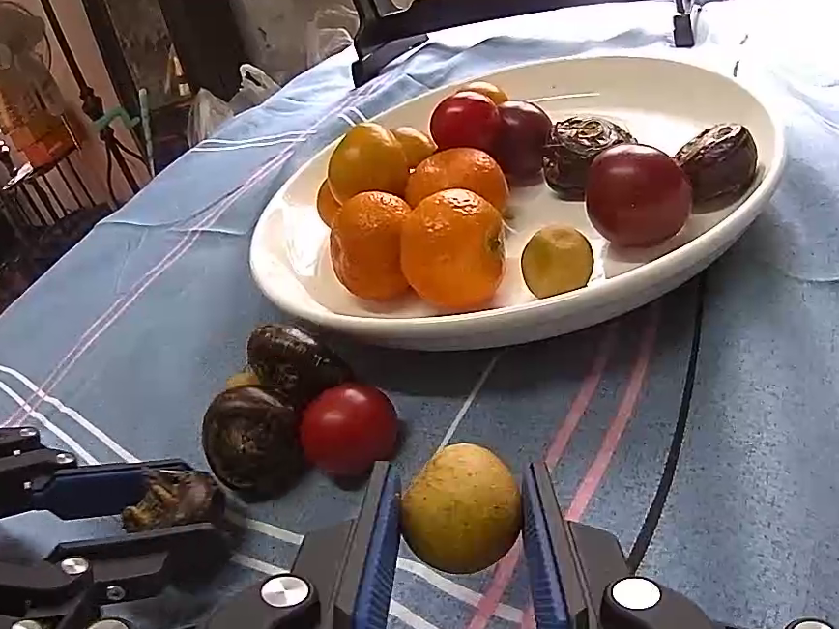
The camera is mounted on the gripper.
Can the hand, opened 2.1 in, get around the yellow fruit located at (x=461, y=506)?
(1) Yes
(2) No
(1)
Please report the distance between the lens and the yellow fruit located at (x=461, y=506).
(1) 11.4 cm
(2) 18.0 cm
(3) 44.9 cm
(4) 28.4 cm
(1)
